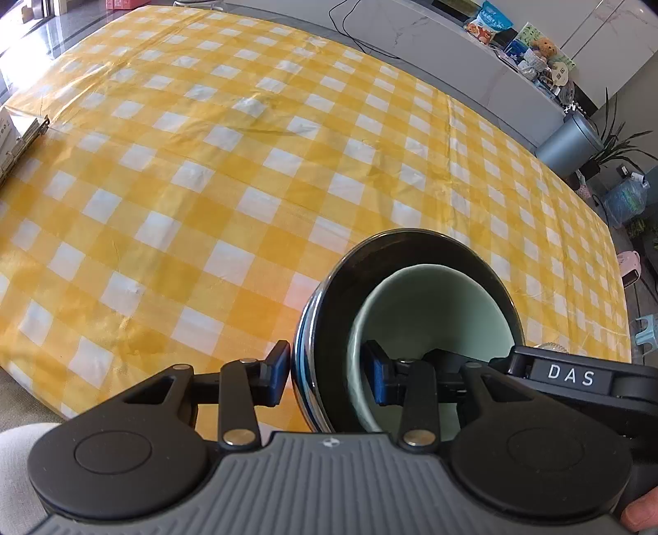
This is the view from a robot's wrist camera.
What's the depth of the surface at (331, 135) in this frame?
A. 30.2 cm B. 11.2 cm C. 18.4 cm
A.
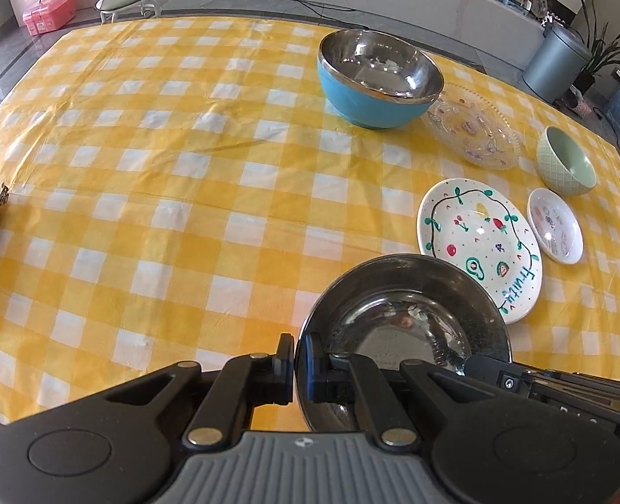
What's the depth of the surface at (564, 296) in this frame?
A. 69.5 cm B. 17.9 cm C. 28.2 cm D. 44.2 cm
C.
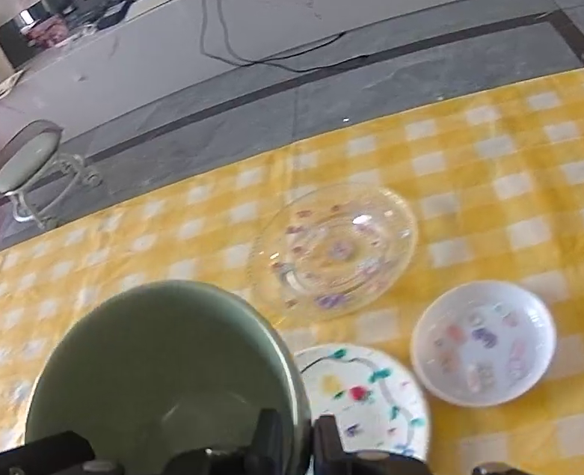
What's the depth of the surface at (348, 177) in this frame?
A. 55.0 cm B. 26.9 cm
A.
